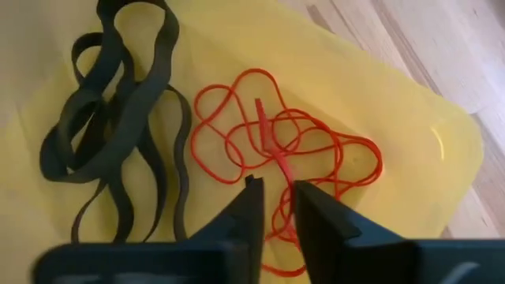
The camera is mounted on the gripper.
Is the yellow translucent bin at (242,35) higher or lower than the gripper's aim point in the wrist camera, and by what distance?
up: 6.3 cm
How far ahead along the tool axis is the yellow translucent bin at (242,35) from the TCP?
roughly 10.5 cm
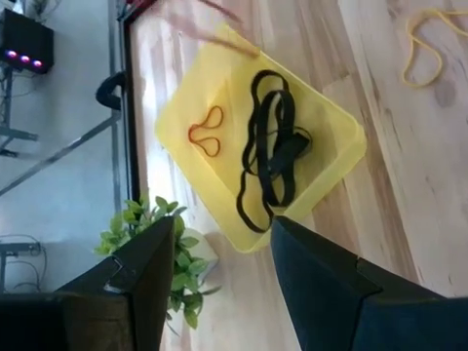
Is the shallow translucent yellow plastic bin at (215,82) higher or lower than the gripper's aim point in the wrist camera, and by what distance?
up: 2.9 cm
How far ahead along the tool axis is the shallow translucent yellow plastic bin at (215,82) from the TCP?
roughly 40.7 cm
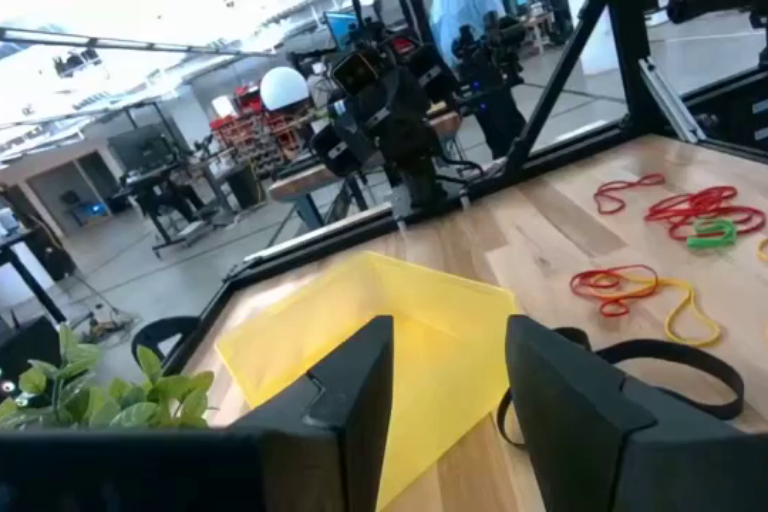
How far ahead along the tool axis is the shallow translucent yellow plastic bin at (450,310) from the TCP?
roughly 27.5 cm
